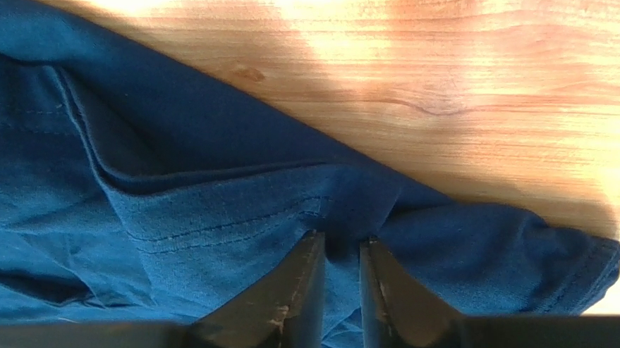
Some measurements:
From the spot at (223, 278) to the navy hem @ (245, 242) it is 0.02 meters.
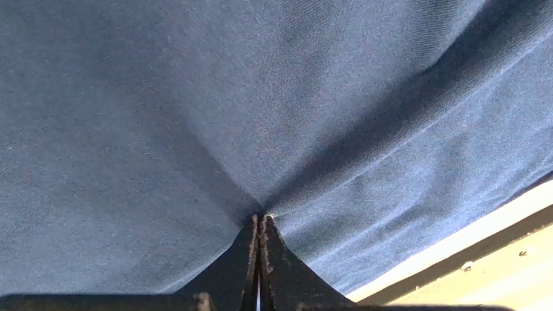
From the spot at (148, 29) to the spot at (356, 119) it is 0.07 meters.
